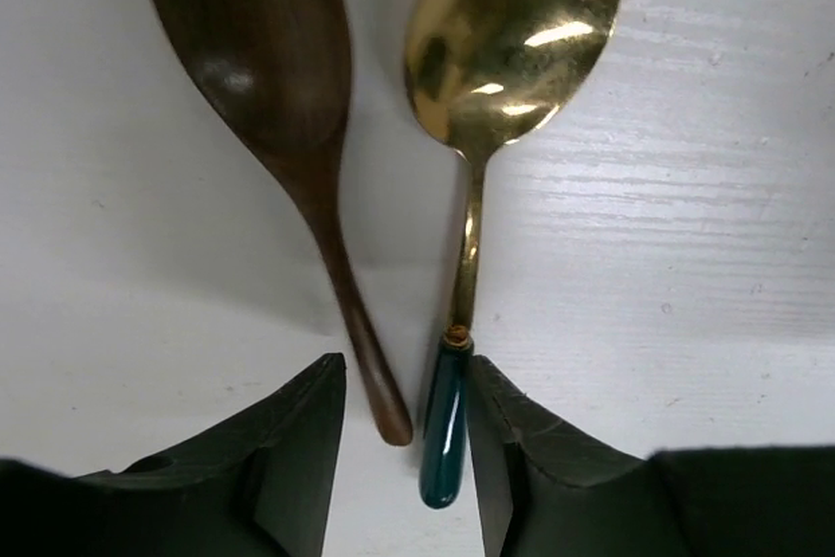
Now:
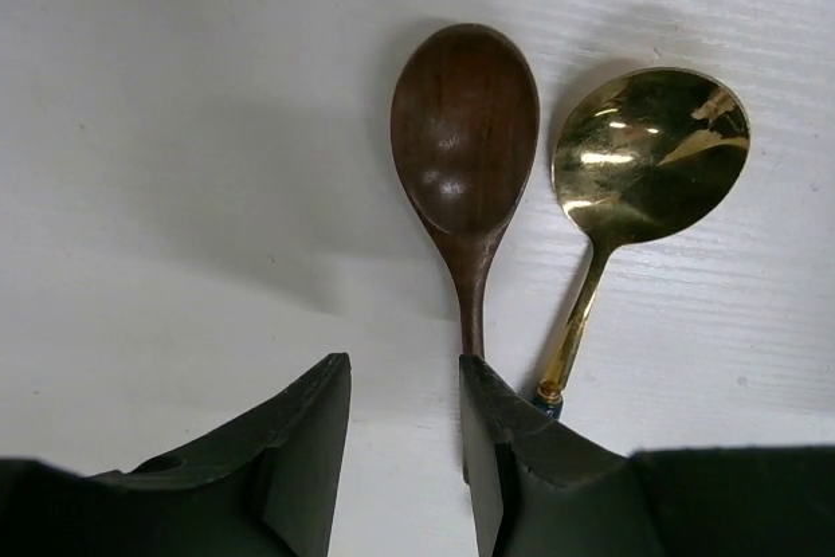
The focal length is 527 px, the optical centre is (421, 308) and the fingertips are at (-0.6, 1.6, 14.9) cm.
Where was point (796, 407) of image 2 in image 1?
[732, 334]
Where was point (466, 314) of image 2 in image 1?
[329, 253]
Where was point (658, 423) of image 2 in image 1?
[581, 364]
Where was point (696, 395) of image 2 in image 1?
[617, 328]
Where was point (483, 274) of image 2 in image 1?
[333, 200]
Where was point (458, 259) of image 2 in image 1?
[299, 185]
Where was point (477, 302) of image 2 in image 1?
[335, 237]
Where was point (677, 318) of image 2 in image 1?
[578, 240]
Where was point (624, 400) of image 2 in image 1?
[538, 340]
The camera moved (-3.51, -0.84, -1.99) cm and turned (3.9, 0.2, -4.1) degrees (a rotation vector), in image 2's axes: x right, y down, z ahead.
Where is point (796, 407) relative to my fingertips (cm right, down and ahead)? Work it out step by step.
In image 1: (732, 334)
Lens distortion: small
With the camera's turn undone = (732, 334) rotated by (-3.9, -0.2, 4.1) degrees = (728, 392)
Disparity in x = 728 - 796 = -68 px
Pixels from centre = 728 - 421 = 307 px
Depth = (focal length * move right - pixels from centre * move ahead) / disparity = (527 * (-3.51) - 307 * (-1.99)) / (-68) = (-1849.77 - (-610.93)) / (-68) = -1238.84 / (-68) = 18.2 cm
Right of the camera: about 13.1 cm
Down from the camera: about 3.5 cm
From the fingertips = (right, down, depth) - fingertips = (13.1, 3.5, 18.2) - (-0.6, 1.6, 14.9) = (13.7, 1.9, 3.3) cm
Between the fingers? no
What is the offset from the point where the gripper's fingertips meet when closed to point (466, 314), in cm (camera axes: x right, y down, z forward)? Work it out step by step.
In image 1: (329, 253)
Lens distortion: small
With the camera's turn undone = (329, 253) rotated by (-3.9, -0.2, 4.1) degrees = (330, 283)
Disparity in x = 330 - 466 = -136 px
Pixels from centre = 330 - 421 = -91 px
Depth = (focal length * move right - pixels from centre * move ahead) / disparity = (527 * (-3.51) - (-91) * (-1.99)) / (-136) = (-1849.77 - 181.09) / (-136) = -2030.86 / (-136) = 14.9 cm
Right of the camera = (x - centre x) * depth / focal length = (466 - 421) * 14.9 / 527 = 1.3 cm
Down from the camera = (y - centre y) * depth / focal length = (314 - 308) * 14.9 / 527 = 0.2 cm
From the fingertips = (right, down, depth) - fingertips = (1.3, 0.2, 14.9) - (-0.6, 1.6, 14.9) = (1.9, -1.4, 0.0) cm
Between the fingers? maybe
